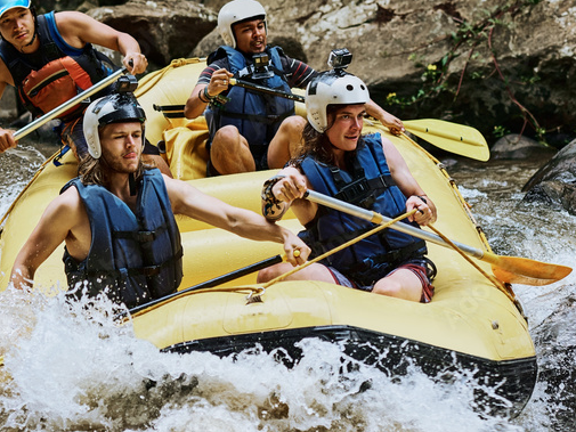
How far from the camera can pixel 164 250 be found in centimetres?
333

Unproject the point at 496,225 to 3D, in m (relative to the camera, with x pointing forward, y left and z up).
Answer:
(5.77, -1.30, -0.06)

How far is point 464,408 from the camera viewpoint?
2953mm

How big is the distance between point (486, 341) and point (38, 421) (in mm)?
1521

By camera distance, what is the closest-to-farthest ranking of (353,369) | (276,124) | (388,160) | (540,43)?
(353,369)
(388,160)
(276,124)
(540,43)

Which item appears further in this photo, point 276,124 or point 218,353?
point 276,124

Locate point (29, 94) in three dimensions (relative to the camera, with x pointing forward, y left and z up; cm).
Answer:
(498, 144, 68)

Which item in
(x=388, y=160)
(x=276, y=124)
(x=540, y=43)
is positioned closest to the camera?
(x=388, y=160)

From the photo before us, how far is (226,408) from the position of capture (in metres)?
2.96

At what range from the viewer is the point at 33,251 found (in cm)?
322

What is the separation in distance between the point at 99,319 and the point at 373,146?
128cm

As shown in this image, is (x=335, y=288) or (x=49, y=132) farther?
(x=49, y=132)

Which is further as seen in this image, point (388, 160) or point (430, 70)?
point (430, 70)

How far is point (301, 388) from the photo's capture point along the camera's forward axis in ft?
9.53

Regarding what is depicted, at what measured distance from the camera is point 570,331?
3739 mm

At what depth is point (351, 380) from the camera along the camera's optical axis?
9.47ft

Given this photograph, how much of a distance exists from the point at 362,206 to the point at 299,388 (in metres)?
0.88

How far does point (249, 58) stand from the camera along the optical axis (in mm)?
5010

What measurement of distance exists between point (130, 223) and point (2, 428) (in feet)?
2.68

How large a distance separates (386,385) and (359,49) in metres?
5.66

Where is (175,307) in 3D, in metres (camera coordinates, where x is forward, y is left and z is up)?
(3.07, 0.38, -0.31)

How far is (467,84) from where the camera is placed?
777 cm

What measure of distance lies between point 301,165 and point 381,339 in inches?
36.5
